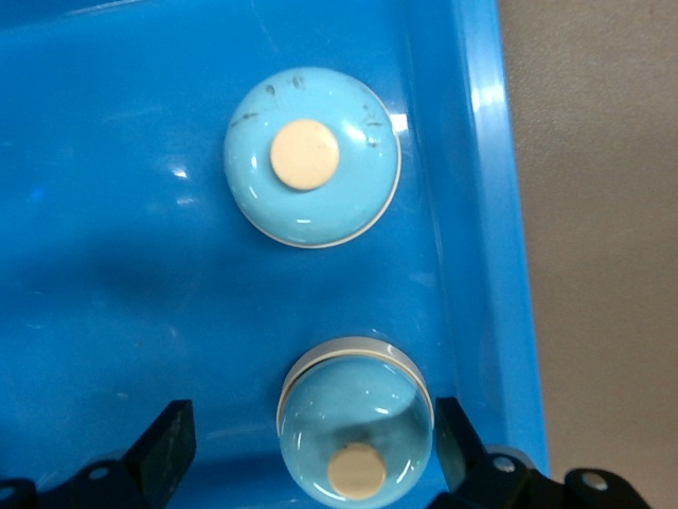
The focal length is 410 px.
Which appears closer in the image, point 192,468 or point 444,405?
point 444,405

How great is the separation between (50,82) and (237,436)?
164 mm

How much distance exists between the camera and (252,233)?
0.17 meters

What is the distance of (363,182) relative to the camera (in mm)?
128

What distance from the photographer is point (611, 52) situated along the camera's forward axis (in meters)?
0.15

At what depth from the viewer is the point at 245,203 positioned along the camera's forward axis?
13.4 cm

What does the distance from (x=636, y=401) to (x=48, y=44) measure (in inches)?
11.09

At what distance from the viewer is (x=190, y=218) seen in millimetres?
165

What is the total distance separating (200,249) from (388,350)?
0.09 metres

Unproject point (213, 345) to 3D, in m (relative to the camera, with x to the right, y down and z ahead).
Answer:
(-0.055, 0.038, 0.175)

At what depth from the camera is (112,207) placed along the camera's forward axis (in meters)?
0.17

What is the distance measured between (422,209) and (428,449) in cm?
9.0

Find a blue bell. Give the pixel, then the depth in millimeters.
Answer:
(356, 422), 141 millimeters

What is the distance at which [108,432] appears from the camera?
18.3 cm

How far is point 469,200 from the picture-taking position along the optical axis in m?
0.14

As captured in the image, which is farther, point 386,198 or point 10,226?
point 10,226

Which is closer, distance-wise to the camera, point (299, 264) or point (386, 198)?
point (386, 198)

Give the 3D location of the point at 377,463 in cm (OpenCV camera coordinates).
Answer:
(1.2, 6.9, 13.5)
